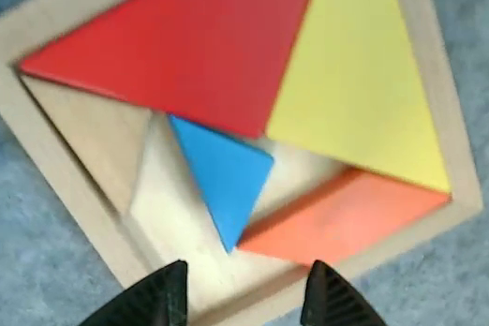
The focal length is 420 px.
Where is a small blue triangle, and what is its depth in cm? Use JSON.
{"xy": [229, 181], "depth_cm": 12.9}
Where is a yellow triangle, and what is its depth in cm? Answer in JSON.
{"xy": [355, 82], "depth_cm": 12.4}
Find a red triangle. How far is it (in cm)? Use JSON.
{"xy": [186, 45], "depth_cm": 11.3}
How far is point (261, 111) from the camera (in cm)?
12.2
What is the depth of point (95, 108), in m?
0.12
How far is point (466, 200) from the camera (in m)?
0.14
